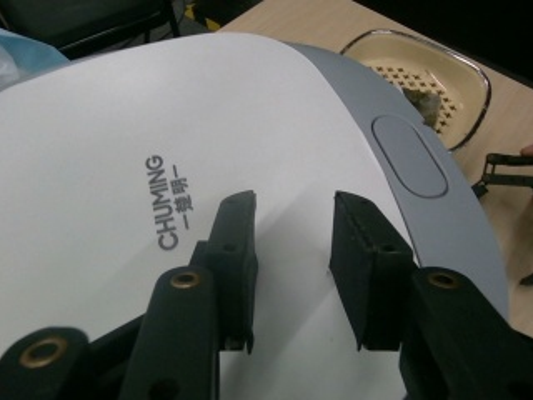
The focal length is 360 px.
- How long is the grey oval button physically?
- Approximately 1.6 inches.
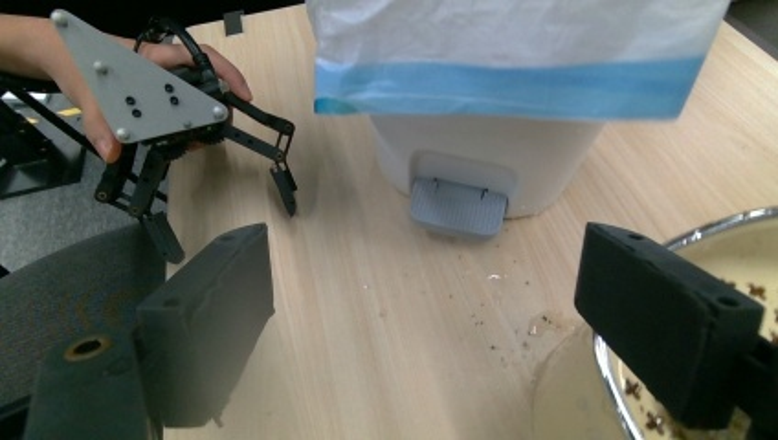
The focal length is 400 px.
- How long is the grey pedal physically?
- Approximately 2.6 inches.
